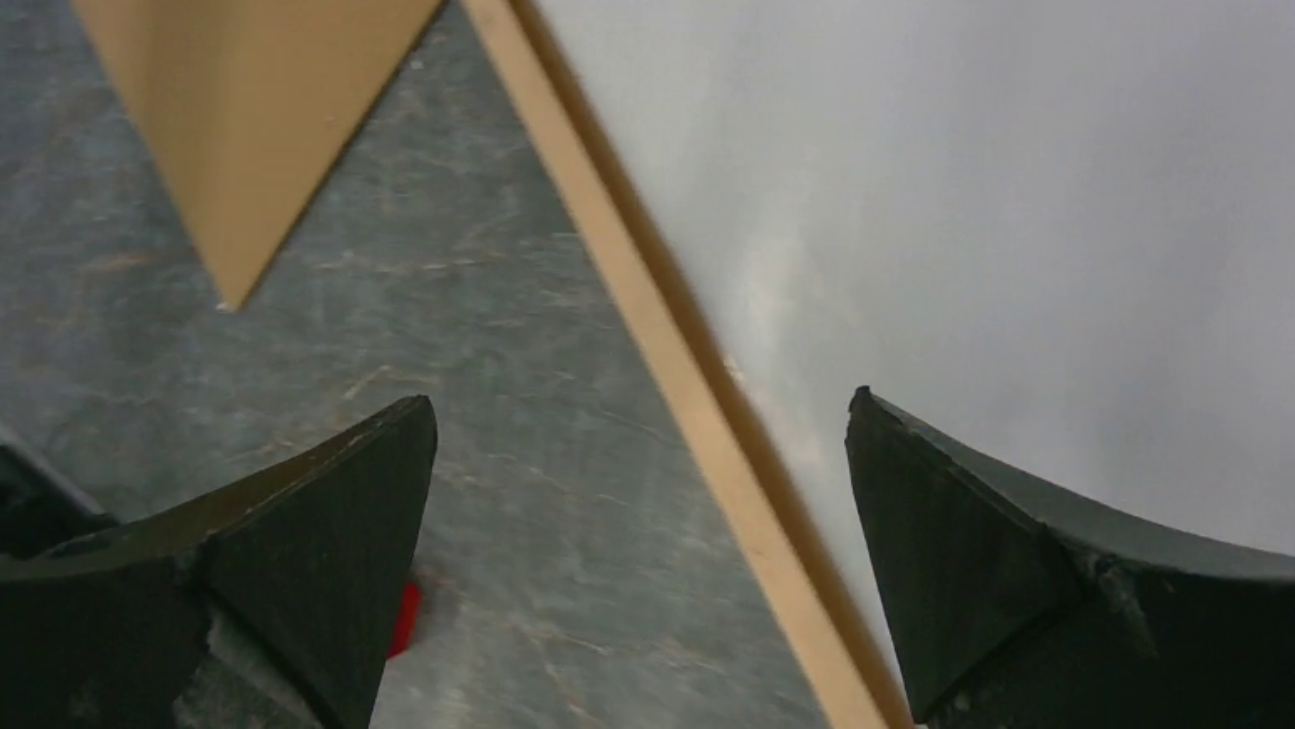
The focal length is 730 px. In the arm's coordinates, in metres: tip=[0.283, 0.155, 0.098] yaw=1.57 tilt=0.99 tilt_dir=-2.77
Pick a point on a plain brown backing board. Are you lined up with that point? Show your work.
Plain brown backing board: at (252, 20)
Where the gripper would land if it went straight down: (778, 384)
Gap right in the image ≈ -0.272 m
Gap up in the image ≈ 0.173 m
Image right, in the arm's axes = (cos(yaw), sin(yaw)) = (cos(1.57), sin(1.57)) = (0.001, 1.000)
Image up, in the arm's axes = (-sin(yaw), cos(yaw)) = (-1.000, 0.001)
Move = gap right · image right + gap up · image up = -0.272 · (0.001, 1.000) + 0.173 · (-1.000, 0.001) = (-0.173, -0.272) m
Target = tip + move = (0.283, 0.155) + (-0.173, -0.272) = (0.110, -0.117) m
Length of the move = √((-0.173)² + (-0.272)²) = 0.322 m
Lined up (within 0.02 m)? 0.322 ≥ 0.02, so no
